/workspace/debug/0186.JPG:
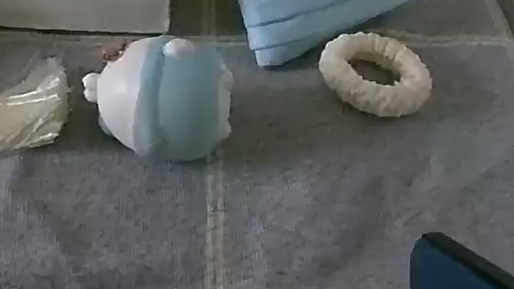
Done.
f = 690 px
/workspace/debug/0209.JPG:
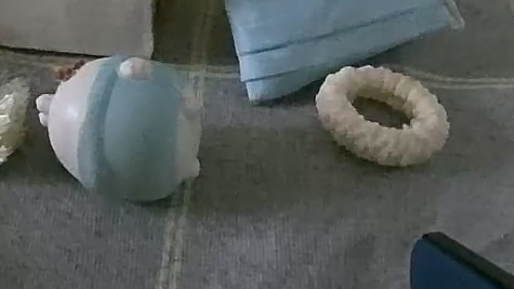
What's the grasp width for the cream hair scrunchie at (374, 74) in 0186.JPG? The cream hair scrunchie at (374, 74) in 0186.JPG: about 4.9 cm.
